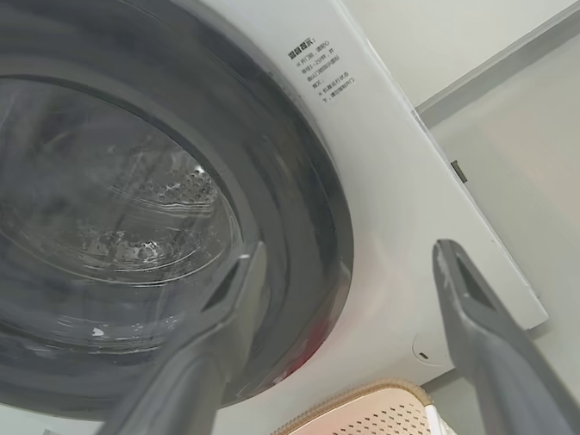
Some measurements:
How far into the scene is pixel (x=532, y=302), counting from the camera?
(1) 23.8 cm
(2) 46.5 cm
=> 2
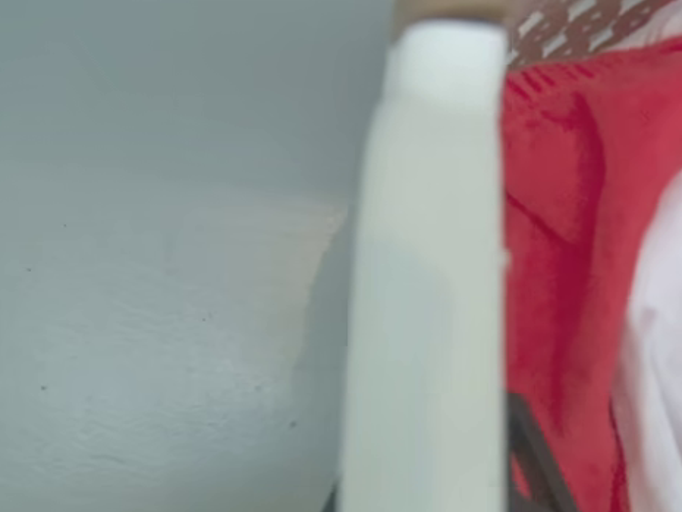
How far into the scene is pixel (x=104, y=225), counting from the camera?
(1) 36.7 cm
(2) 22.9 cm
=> 2
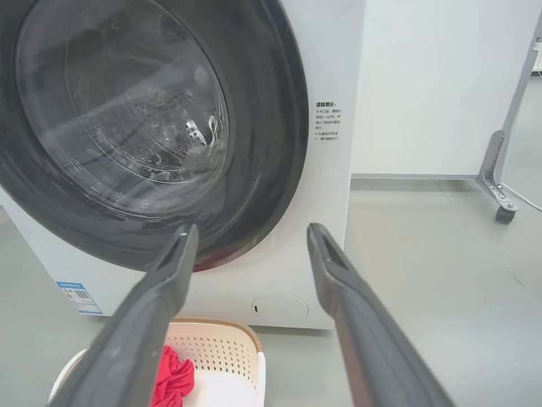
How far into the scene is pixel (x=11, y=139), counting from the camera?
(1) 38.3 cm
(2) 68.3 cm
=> 1
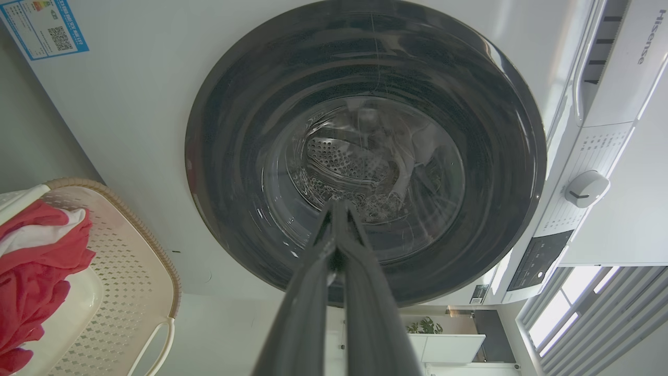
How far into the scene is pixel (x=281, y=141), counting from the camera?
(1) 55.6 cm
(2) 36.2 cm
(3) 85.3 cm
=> 2
